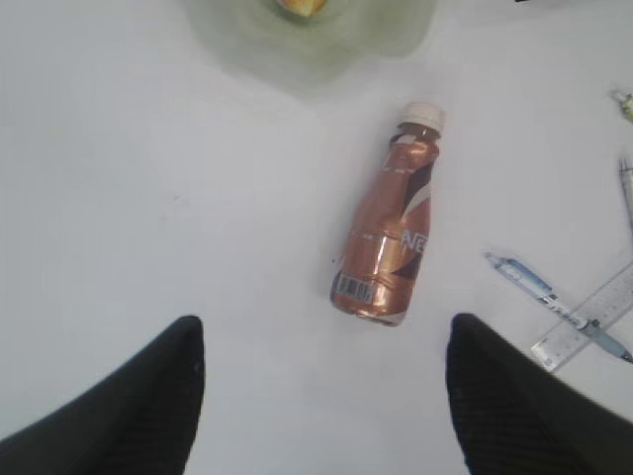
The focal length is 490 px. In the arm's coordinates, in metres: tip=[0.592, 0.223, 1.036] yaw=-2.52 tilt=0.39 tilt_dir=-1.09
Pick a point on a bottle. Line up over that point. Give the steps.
Bottle: at (372, 287)
Spot straight below the gripper: (302, 268)
Error right in the picture ≈ 0.048 m
Error up in the picture ≈ -0.009 m
Picture right, in the arm's axes = (cos(yaw), sin(yaw)) = (cos(-2.52), sin(-2.52)) = (-0.813, -0.582)
Picture up, in the arm's axes = (-sin(yaw), cos(yaw)) = (0.582, -0.813)
Move = error right × picture right + error up × picture up = 0.048 × (-0.813, -0.582) + (-0.009) × (0.582, -0.813) = (-0.044, -0.021) m
Goal = tip + move = (0.592, 0.223) + (-0.044, -0.021) = (0.548, 0.202) m
Distance to move = √((-0.044)² + (-0.021)²) = 0.049 m
Lined up already (within 0.02 m)? 0.049 ≥ 0.02, so no
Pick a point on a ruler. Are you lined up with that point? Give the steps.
Ruler: at (609, 304)
Spot straight below the gripper: (302, 268)
Error right in the picture ≈ 0.248 m
Error up in the picture ≈ -0.026 m
Picture right, in the arm's axes = (cos(yaw), sin(yaw)) = (cos(-2.52), sin(-2.52)) = (-0.813, -0.582)
Picture up, in the arm's axes = (-sin(yaw), cos(yaw)) = (0.582, -0.813)
Move = error right × picture right + error up × picture up = 0.248 × (-0.813, -0.582) + (-0.026) × (0.582, -0.813) = (-0.217, -0.123) m
Goal = tip + move = (0.592, 0.223) + (-0.217, -0.123) = (0.375, 0.100) m
Distance to move = √((-0.217)² + (-0.123)²) = 0.249 m
Lined up (within 0.02 m)? 0.249 ≥ 0.02, so no
